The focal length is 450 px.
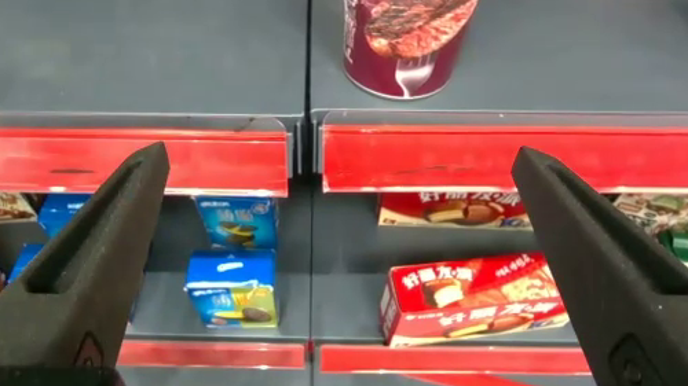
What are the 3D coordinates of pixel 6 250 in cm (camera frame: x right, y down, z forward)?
(-48.2, 8.3, 60.8)

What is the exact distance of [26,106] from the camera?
25.1cm

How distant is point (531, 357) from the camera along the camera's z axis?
0.600 meters

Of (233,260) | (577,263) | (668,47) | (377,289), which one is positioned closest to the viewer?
(577,263)

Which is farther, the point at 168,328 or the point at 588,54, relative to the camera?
the point at 168,328

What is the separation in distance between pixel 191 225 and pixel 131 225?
59.1 centimetres

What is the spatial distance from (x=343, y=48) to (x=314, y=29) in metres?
0.028

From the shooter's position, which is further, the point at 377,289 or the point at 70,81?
the point at 377,289

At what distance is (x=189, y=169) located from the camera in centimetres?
25.4

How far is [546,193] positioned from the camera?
111mm

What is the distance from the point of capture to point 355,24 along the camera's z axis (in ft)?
0.772

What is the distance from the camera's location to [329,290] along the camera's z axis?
626 millimetres

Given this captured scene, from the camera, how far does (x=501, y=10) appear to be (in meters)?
0.313

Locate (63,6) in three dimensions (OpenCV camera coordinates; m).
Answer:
(-0.203, -0.136, 0.305)

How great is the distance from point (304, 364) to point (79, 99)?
45.3 cm

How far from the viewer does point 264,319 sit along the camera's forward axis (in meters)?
0.555

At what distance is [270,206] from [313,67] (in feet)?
1.011

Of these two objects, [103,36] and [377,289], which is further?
[377,289]

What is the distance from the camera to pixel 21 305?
69mm

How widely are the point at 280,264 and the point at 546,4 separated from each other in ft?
1.520

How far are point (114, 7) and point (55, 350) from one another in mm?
313

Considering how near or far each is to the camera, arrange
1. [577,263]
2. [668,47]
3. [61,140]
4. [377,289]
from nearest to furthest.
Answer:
1. [577,263]
2. [61,140]
3. [668,47]
4. [377,289]

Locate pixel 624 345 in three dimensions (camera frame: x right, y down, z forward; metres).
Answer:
(0.050, 0.027, 0.085)
